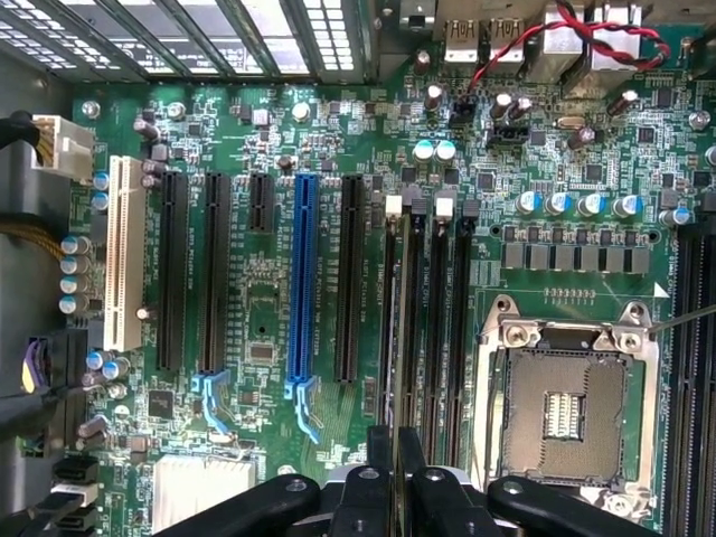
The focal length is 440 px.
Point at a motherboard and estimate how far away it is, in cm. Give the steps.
Location: (317, 263)
Edge pixels: (63, 300), (678, 292)
Size in the image = √((678 - 63)² + (300 - 292)²) = 615 px
True size ≈ 27.3 cm
Distance from the camera = focal length · true size / size in the image = 440 · 27.3 / 615 = 19.5 cm
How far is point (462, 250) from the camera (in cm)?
19.1
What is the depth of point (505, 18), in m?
0.174
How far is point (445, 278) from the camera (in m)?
0.193
